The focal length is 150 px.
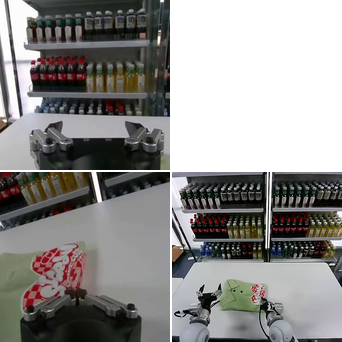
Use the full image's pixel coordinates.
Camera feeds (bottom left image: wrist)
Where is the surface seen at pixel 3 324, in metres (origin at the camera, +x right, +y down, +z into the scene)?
(-0.125, 0.104, 0.224)

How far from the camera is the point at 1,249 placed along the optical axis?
436mm

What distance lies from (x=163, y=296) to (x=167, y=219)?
0.19 meters

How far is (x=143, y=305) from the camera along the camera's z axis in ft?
0.65

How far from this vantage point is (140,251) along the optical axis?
27.7 cm

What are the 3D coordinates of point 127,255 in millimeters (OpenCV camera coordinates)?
(74, -2, 276)

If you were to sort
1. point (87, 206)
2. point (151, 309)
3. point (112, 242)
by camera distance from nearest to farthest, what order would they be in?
1. point (151, 309)
2. point (112, 242)
3. point (87, 206)

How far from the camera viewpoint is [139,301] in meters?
0.20

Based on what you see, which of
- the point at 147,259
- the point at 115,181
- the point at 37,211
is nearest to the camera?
the point at 147,259

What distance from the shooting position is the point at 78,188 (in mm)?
968

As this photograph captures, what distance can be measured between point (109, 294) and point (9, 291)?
0.592ft

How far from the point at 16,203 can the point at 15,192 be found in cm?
8.2

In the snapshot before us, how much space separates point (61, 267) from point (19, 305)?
9.2 cm

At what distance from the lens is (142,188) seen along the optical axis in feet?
3.46

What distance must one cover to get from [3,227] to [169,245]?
1.42m

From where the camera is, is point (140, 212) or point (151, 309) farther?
point (140, 212)

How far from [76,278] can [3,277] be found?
0.17 metres

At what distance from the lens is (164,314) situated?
0.598 feet

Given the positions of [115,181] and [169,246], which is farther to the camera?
[115,181]

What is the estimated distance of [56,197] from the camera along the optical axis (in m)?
0.98

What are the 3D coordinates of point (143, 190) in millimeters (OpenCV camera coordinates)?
(172, -195, 467)

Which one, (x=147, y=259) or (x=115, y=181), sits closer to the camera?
(x=147, y=259)

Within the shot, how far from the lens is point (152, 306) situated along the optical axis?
0.635 ft
